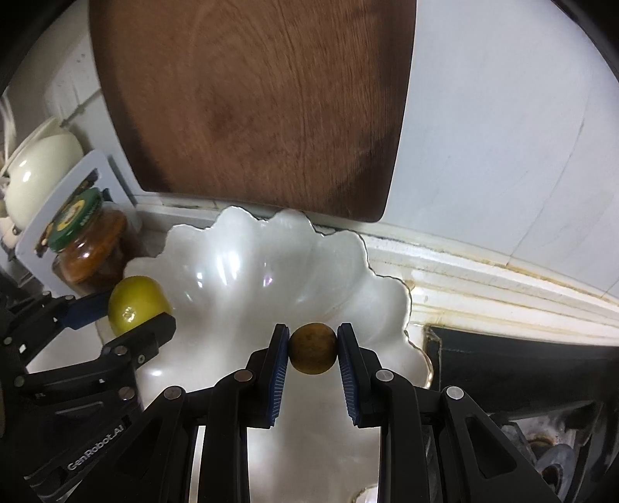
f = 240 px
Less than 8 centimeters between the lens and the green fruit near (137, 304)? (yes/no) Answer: no
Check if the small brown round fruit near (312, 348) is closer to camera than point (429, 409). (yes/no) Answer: no
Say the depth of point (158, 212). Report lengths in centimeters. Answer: around 28.1 centimeters
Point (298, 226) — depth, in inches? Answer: around 8.6 inches
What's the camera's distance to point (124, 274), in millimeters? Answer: around 183 millimeters
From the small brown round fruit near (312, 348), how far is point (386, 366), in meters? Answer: around 0.086 meters
